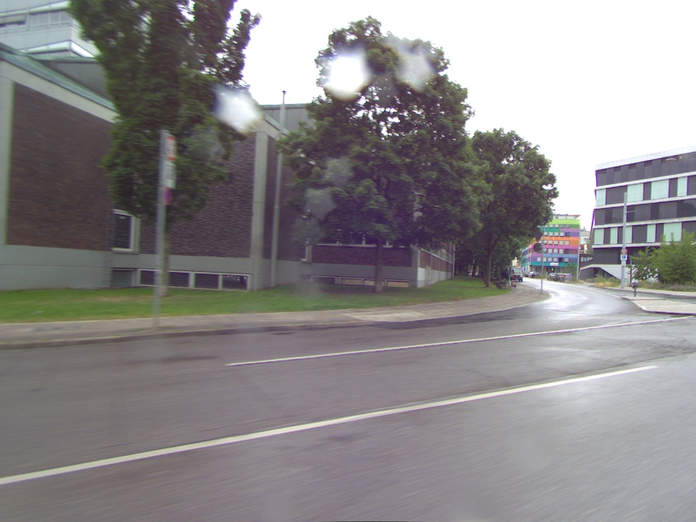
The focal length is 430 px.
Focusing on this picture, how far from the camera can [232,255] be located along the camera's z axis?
2205 centimetres

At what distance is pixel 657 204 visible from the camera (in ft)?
229

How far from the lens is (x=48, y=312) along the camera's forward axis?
11444mm

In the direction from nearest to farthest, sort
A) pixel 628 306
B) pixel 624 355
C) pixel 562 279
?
pixel 624 355 < pixel 628 306 < pixel 562 279

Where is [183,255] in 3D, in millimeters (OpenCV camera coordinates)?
(-8565, -293, 22957)

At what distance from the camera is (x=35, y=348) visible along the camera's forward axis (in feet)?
28.1

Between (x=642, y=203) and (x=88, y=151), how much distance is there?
82044mm

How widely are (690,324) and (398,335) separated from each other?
29.1 ft

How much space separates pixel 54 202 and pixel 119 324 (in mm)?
12202

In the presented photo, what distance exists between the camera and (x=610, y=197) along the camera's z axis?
254ft

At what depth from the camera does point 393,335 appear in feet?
32.9

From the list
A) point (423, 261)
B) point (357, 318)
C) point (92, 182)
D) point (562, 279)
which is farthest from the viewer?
point (562, 279)

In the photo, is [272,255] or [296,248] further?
[296,248]

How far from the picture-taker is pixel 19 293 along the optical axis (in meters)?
16.0

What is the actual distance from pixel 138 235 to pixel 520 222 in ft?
76.0

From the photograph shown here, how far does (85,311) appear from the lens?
11809mm

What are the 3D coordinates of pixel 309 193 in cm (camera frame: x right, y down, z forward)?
(-155, -263, 1752)

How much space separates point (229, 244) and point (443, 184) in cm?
1103

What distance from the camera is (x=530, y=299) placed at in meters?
21.0

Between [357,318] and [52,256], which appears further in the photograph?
[52,256]

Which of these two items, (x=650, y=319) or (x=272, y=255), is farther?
(x=272, y=255)

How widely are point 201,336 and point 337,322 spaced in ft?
12.2

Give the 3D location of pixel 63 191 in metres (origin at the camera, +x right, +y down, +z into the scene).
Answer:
(-12.59, -2.97, 19.80)
